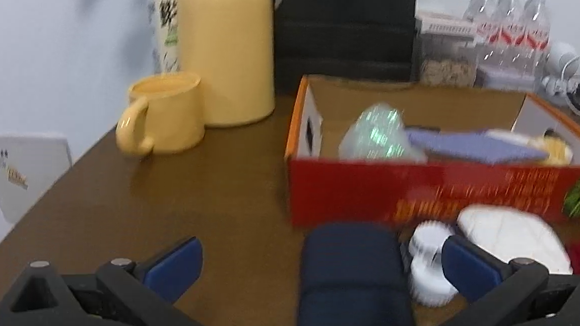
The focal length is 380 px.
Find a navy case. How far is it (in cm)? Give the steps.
Position in the image: (353, 276)
Endpoints: (300, 282), (409, 283)
Size in the image = √((409 − 300)² + (283 − 282)²) = 109 px
True size ≈ 7.1 cm
Distance = focal length × true size / size in the image = 380 × 7.1 / 109 = 24.8 cm
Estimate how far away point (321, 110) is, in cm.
50.8
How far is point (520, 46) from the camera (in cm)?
66.9
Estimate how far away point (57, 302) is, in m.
0.07
